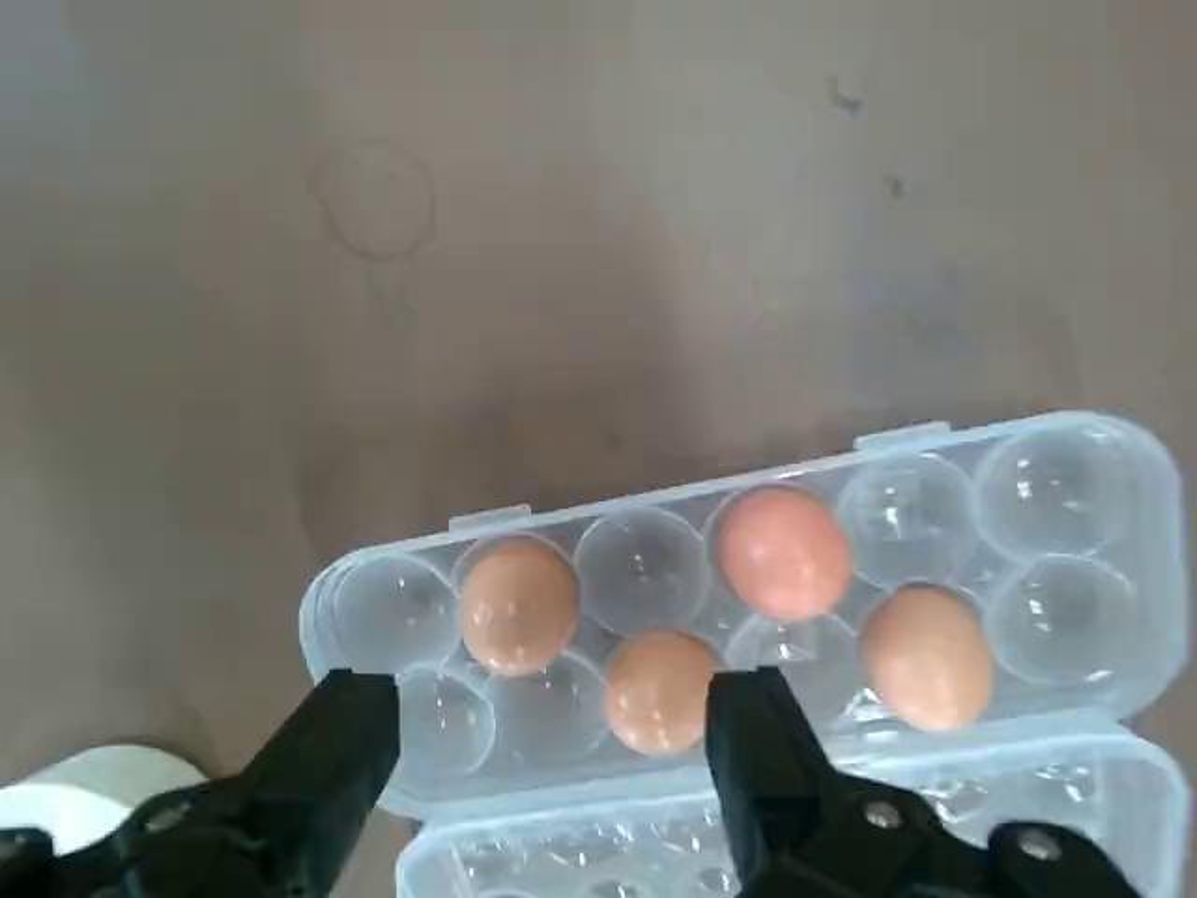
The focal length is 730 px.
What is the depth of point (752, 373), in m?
0.272
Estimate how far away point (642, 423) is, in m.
0.279
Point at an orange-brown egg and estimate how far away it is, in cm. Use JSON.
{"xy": [782, 547], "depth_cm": 23.7}
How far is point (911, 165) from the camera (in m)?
0.252
